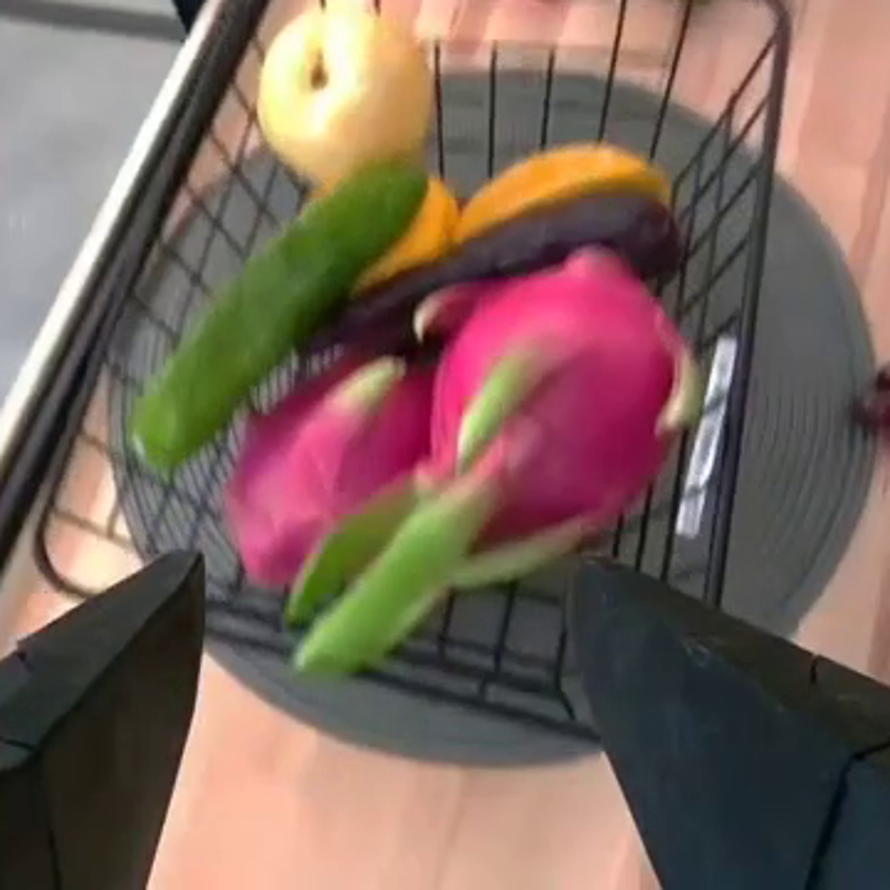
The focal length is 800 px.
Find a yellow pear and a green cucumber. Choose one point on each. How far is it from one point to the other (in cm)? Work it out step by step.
Yellow pear: at (342, 90), depth ≈ 32.2 cm
Green cucumber: at (263, 312), depth ≈ 30.8 cm
Gap across the image ≈ 9.8 cm
Depth gap = 32.2 − 30.8 = 1.4 cm
Total distance = √(gap across the image² + depth gap²) = √(9.8² + 1.4²) = 9.9 cm
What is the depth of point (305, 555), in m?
0.309
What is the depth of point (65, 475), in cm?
42.4
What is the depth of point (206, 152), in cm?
47.6
